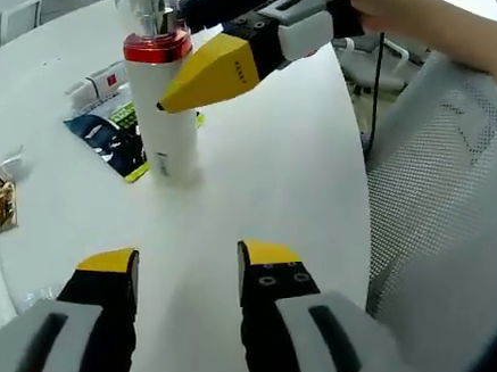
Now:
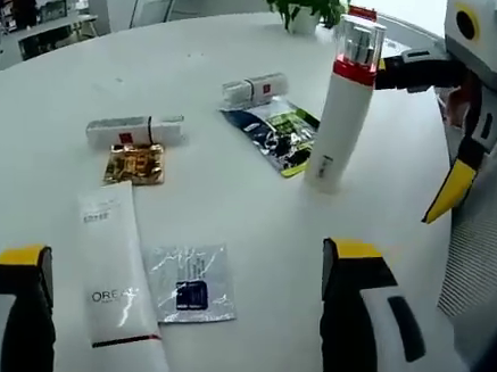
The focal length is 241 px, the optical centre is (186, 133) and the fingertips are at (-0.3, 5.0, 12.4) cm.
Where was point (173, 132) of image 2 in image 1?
[17, 166]
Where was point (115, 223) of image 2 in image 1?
out of view
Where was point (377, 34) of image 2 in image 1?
out of view
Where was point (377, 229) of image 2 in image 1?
[255, 215]
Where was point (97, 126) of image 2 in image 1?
out of view
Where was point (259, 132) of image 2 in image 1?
[102, 135]
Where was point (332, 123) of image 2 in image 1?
[146, 117]
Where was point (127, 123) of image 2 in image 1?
out of view
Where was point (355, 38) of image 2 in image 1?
[146, 6]
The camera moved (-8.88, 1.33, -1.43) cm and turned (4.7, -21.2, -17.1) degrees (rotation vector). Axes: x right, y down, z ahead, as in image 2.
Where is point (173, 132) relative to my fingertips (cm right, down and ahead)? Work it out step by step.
Same point in image 1: (17, 166)
Lens distortion: too large to triangulate
Depth: about 28.4 cm
Right of the camera = (x - centre x) * depth / focal length = (173 - 186) * 28.4 / 241 = -1.5 cm
Down from the camera = (y - centre y) * depth / focal length = (132 - 133) * 28.4 / 241 = -0.1 cm
From the fingertips = (right, down, depth) - fingertips = (-1.5, -0.1, 28.4) - (-0.3, 5.0, 12.4) = (-1.2, -5.1, 16.0) cm
Between the fingers? no
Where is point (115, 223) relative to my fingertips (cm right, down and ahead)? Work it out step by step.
Same point in image 1: out of view, so can't triangulate
Depth: about 18.6 cm
Right of the camera: about -5.9 cm
Down from the camera: about 7.5 cm
From the fingertips = (right, down, depth) - fingertips = (-5.9, 7.5, 18.6) - (-0.3, 5.0, 12.4) = (-5.6, 2.5, 6.2) cm
Between the fingers? no
